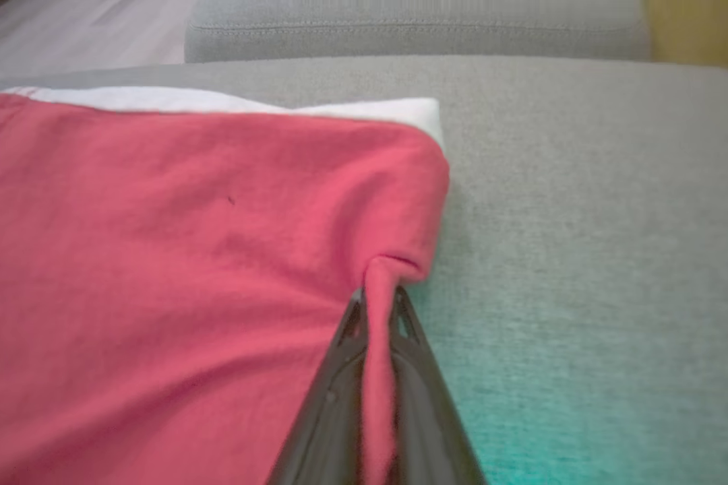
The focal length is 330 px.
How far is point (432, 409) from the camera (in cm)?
6.2
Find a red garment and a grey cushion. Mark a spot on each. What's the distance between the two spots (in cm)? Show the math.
Red garment: at (92, 384), depth ~ 9.1 cm
Grey cushion: at (241, 29), depth ~ 36.2 cm
Difference across the image ~ 30.8 cm
Depth difference = 36.2 - 9.1 = 27.1 cm
Straight-line distance = sqrt(difference across the image**2 + depth difference**2) = sqrt(30.8**2 + 27.1**2) = 41.0 cm
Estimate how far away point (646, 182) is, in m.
0.144
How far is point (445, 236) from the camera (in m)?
0.128
